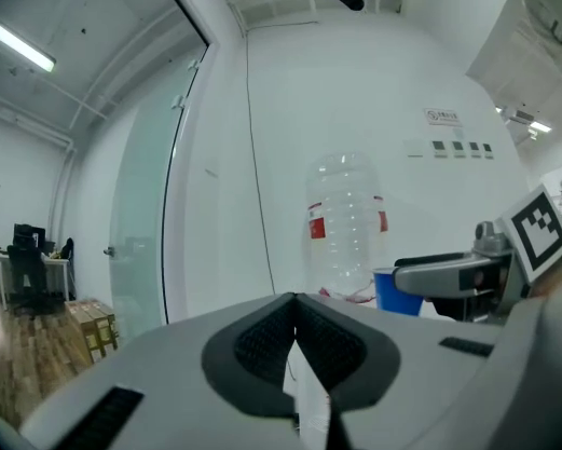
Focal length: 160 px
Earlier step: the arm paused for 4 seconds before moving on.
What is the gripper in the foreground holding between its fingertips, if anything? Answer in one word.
Nothing
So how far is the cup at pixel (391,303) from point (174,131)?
Straight line: 35.1 in.
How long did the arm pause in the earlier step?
4 seconds
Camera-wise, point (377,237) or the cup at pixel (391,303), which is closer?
The cup at pixel (391,303) sits closer.
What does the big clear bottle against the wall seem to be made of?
Clear plastic
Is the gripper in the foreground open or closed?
The gripper is closed, with its fingertips together.
